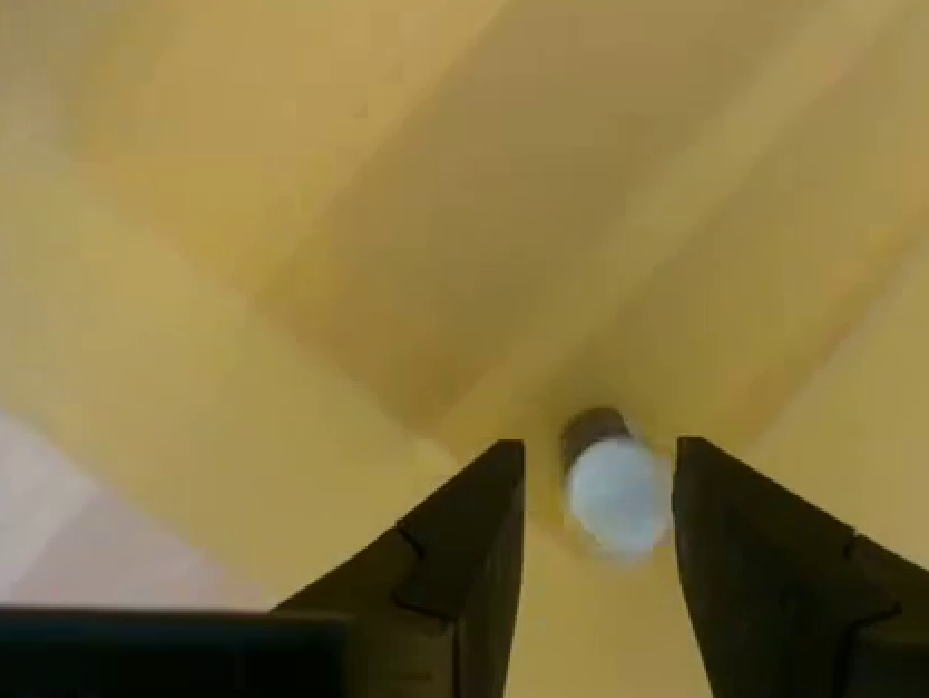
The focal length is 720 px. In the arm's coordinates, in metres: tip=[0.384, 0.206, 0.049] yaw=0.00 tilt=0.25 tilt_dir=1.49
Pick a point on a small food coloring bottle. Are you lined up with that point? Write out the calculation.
Small food coloring bottle: at (611, 482)
Going straight down, the gripper lands at: (557, 409)
Error right in the picture ~ 0.006 m
Error up in the picture ~ -0.005 m
Picture right, in the arm's axes = (cos(yaw), sin(yaw)) = (cos(0.00), sin(0.00)) = (1.000, 0.000)
Picture up, in the arm's axes = (-sin(yaw), cos(yaw)) = (0.000, 1.000)
Move = error right * picture right + error up * picture up = 0.006 * (1.000, 0.000) + (-0.005) * (0.000, 1.000) = (0.006, -0.005) m
Goal = tip + move = (0.384, 0.206) + (0.006, -0.005) = (0.390, 0.201) m
Length of the move = sqrt(0.006**2 + (-0.005)**2) = 0.008 m
Lined up (within 0.02 m)? 0.008 < 0.02, so yes
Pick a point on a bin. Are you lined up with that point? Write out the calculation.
Bin: at (355, 163)
Going straight down, the gripper lands at: (557, 409)
Error right in the picture ~ -0.044 m
Error up in the picture ~ 0.054 m
Picture right, in the arm's axes = (cos(yaw), sin(yaw)) = (cos(0.00), sin(0.00)) = (1.000, 0.000)
Picture up, in the arm's axes = (-sin(yaw), cos(yaw)) = (0.000, 1.000)
Move = error right * picture right + error up * picture up = -0.044 * (1.000, 0.000) + 0.054 * (0.000, 1.000) = (-0.044, 0.054) m
Goal = tip + move = (0.384, 0.206) + (-0.044, 0.054) = (0.340, 0.260) m
Length of the move = sqrt((-0.044)**2 + 0.054**2) = 0.070 m
Lined up (within 0.02 m)? 0.070 >= 0.02, so no
